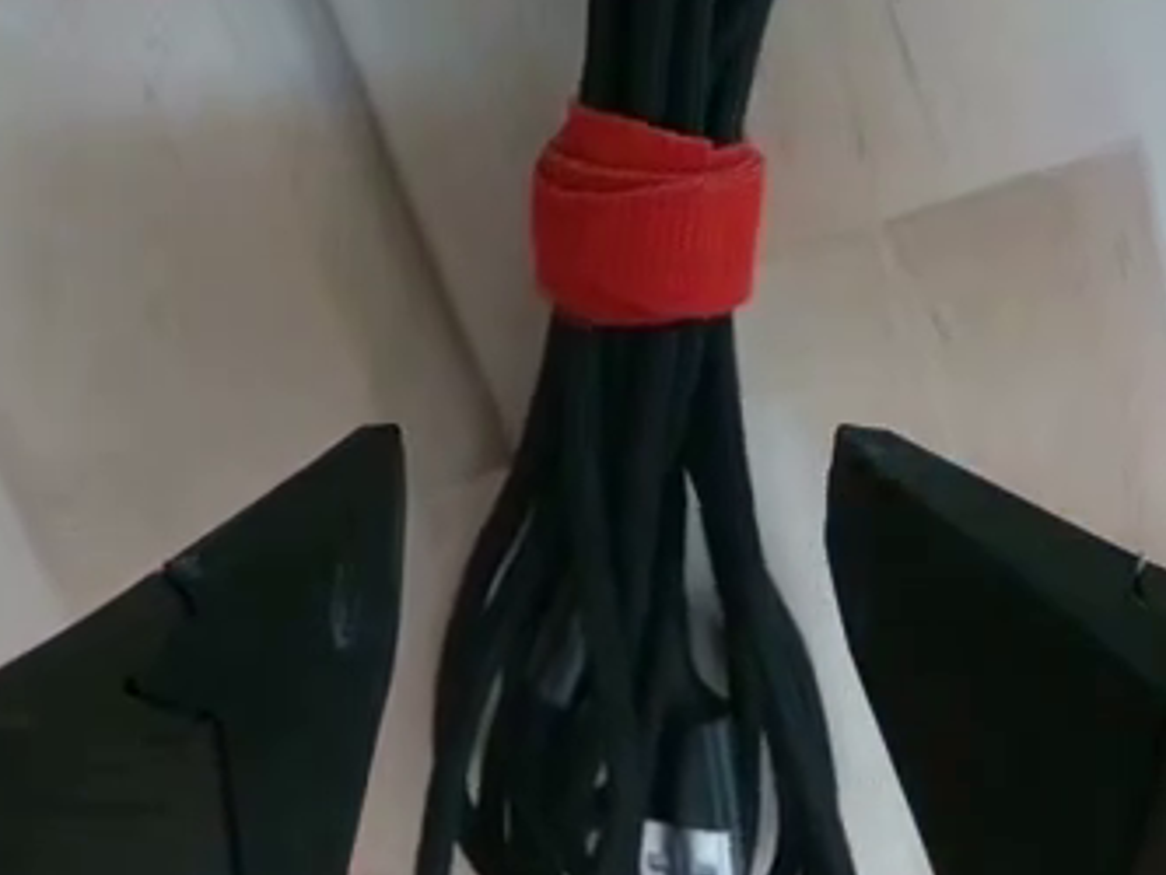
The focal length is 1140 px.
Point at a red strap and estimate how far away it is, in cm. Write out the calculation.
Location: (649, 194)
Opposite edges: (535, 209), (758, 234)
Span in pixels = √((758 - 535)² + (234 - 209)²) = 224 px
Actual span ≈ 2.1 cm
Depth = focal length × actual span / span in pixels = 1140 × 2.1 / 224 = 10.7 cm
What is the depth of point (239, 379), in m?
0.128
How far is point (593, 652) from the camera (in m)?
0.116
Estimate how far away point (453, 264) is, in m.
0.125
